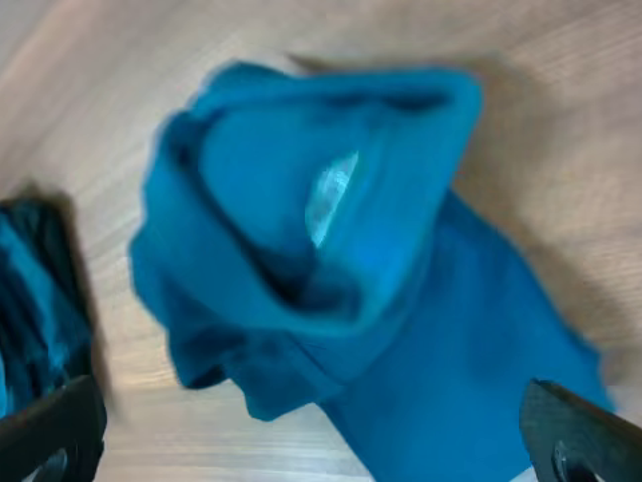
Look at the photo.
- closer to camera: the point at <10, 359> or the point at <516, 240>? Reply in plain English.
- Comparing the point at <10, 359> and the point at <516, 240>, the smaller distance from the camera belongs to the point at <516, 240>.
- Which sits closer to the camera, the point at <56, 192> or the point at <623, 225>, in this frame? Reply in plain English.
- Of the point at <56, 192> and the point at <623, 225>, the lower depth value goes to the point at <623, 225>.
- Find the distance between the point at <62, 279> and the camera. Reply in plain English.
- The point at <62, 279> appears at a camera distance of 45.3 cm.
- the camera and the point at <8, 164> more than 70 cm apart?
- No
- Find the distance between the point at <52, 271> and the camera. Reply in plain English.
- In this image, the depth of the point at <52, 271> is roughly 44.9 cm.
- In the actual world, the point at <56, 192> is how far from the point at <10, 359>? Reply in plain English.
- Measured in 3D, the distance from the point at <56, 192> to the point at <10, 359> is 18.0 cm.
